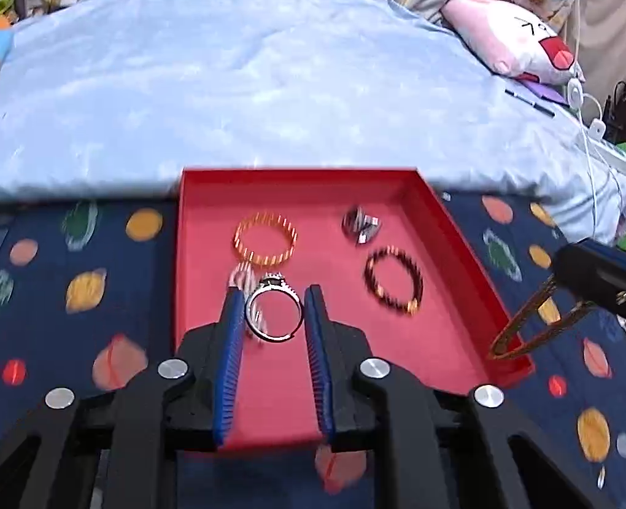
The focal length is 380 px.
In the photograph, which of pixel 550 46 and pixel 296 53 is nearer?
pixel 296 53

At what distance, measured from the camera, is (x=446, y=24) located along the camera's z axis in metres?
0.962

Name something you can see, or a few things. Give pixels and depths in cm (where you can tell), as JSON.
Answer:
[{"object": "red tray", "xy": [457, 242], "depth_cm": 32.7}, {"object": "dark beaded bracelet", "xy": [394, 288]}, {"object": "navy planet-print bedsheet", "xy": [58, 291], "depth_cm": 26.5}, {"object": "silver ring", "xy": [273, 316]}, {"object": "pale blue quilt", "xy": [242, 95], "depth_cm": 45.7}, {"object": "orange bangle", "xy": [265, 237]}]

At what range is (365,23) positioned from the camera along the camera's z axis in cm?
83.5

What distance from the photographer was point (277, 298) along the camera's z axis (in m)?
0.306

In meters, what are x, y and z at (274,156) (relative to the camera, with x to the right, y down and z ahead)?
(-0.040, -0.101, 0.380)

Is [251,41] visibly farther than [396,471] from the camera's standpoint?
Yes

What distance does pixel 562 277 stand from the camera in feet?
0.441

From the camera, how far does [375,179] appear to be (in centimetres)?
38.1

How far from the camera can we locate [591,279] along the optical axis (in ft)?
0.397

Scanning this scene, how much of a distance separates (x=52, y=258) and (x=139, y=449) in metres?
0.305

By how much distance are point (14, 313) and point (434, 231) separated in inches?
15.40

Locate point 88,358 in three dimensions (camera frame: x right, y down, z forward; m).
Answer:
(-0.161, 0.083, 0.236)

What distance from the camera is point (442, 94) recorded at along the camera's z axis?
61.2 centimetres

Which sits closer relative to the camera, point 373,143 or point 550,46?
point 373,143

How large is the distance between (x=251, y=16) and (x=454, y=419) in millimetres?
883

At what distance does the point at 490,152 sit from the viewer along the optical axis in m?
0.486

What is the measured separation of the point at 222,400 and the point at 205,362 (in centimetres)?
1.3
